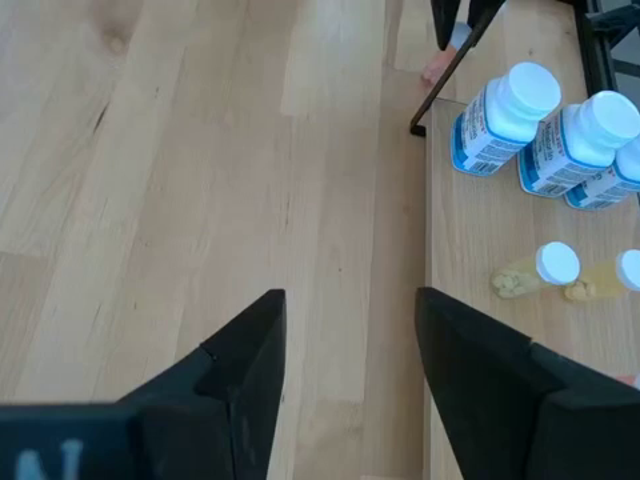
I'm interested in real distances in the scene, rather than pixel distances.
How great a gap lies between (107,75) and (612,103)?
1.303ft

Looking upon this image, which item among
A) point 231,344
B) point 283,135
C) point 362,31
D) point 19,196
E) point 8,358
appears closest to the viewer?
point 231,344

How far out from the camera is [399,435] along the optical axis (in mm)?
314

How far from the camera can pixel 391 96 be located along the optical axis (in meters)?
0.428

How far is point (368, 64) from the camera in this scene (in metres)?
0.436

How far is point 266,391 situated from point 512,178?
0.337m

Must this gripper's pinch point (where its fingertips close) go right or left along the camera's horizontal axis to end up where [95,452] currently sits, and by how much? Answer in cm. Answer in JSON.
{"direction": "left", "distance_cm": 2.8}

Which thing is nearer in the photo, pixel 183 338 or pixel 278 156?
pixel 183 338

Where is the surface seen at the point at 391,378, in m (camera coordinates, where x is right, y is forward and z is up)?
(0.054, 0.328, -0.105)

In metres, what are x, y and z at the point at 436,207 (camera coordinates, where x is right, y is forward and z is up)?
(0.090, 0.336, 0.025)

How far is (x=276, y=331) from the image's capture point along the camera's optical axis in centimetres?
8.4

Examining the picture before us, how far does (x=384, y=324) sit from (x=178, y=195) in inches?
7.65

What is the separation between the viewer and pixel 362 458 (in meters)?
0.303

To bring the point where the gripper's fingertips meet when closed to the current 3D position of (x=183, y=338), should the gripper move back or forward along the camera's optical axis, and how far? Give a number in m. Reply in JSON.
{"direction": "forward", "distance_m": 0.198}

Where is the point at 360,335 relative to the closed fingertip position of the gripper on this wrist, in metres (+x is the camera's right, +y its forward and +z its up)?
(0.022, 0.226, -0.056)

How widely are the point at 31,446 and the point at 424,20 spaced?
0.532 meters

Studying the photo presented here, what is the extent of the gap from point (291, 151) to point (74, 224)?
18.3 centimetres

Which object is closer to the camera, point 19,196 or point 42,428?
point 42,428

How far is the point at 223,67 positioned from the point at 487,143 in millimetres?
245

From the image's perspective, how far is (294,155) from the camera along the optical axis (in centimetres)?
38.0

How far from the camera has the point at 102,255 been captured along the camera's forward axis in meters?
0.316

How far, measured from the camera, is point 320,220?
36.3 centimetres

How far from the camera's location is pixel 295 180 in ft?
1.218

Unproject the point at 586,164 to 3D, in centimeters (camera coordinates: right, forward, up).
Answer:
(19.4, 31.3, 5.5)

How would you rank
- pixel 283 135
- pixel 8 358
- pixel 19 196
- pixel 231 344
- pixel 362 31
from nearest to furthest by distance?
pixel 231 344 → pixel 8 358 → pixel 19 196 → pixel 283 135 → pixel 362 31

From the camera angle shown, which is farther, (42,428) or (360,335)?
(360,335)

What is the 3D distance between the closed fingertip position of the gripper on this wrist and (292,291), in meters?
0.230
